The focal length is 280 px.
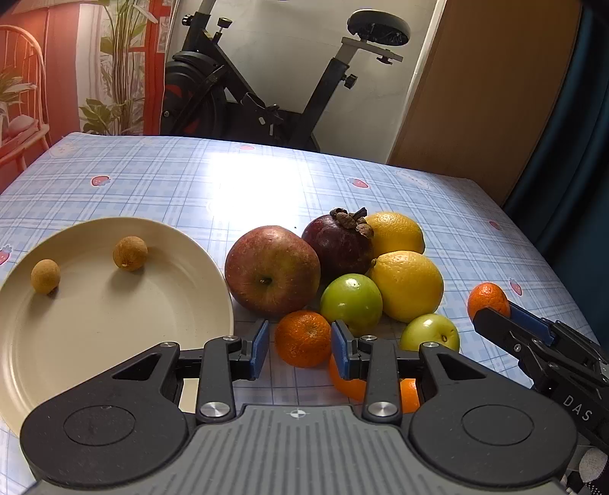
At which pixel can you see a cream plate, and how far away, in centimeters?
(95, 335), 15.5 centimeters

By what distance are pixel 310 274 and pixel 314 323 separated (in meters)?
0.03

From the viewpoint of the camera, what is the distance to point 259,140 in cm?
99.9

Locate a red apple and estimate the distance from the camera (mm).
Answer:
(271,269), 176 mm

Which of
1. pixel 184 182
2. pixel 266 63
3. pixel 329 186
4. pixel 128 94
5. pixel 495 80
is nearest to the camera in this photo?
pixel 184 182

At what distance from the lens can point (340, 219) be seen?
0.22 metres

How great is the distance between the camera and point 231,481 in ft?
0.13

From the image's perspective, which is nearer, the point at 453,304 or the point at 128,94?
the point at 453,304

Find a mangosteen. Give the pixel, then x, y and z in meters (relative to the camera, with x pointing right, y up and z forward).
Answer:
(338,240), at (0.030, 0.013, 0.212)

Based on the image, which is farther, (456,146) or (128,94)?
(128,94)

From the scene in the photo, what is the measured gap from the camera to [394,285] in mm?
201

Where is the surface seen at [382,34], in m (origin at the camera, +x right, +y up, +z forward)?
(0.256, 0.677, 0.634)

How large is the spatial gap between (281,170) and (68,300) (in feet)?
1.00

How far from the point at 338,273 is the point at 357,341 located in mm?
106

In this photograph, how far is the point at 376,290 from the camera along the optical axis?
19.4 centimetres

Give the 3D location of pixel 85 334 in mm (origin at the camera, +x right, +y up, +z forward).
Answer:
(-149, -53, 153)

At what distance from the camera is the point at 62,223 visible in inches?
8.70

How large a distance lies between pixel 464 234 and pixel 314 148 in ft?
2.57

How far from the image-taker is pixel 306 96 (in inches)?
44.32

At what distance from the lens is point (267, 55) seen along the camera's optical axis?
1040 millimetres
